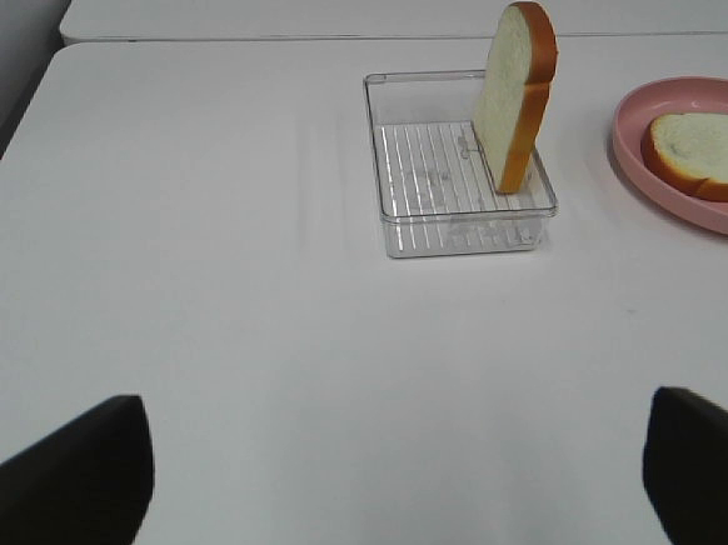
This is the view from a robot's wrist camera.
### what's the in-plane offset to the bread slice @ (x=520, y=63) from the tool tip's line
right 9.7 centimeters and up 5.5 centimeters

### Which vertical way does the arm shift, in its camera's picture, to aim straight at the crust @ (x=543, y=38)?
up

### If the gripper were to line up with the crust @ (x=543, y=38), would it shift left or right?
right

